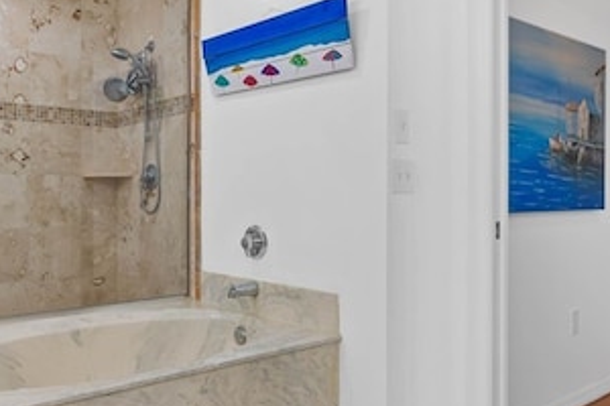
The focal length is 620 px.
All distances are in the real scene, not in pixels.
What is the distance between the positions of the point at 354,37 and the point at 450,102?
40cm

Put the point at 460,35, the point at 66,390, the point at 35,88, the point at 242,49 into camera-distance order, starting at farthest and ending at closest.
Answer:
the point at 35,88 → the point at 242,49 → the point at 460,35 → the point at 66,390

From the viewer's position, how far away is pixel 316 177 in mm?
2346

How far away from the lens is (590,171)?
3.12 metres

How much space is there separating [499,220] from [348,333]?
655 mm

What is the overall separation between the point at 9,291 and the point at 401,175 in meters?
1.87

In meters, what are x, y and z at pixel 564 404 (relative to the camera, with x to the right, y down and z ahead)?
(1.20, 0.94, 3.00)

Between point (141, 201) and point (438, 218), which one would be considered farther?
point (141, 201)

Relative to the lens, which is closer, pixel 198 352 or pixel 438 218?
pixel 438 218

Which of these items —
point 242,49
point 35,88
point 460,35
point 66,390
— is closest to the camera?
point 66,390

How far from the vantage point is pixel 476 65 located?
2.06 meters

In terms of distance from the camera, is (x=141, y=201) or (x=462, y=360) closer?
(x=462, y=360)

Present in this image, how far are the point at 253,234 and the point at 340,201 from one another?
515 mm

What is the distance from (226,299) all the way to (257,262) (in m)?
0.25

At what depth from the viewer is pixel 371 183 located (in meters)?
2.15

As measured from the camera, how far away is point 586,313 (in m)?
3.13

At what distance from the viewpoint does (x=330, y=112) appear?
7.52ft

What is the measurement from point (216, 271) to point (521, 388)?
4.67ft

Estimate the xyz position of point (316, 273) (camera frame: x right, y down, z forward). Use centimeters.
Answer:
(4, 27, 236)

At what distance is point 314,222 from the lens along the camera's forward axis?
7.76 feet

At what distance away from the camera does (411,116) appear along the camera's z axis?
2.19 metres

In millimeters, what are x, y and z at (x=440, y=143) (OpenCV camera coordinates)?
(455, -205, 2159)

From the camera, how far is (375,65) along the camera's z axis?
214cm
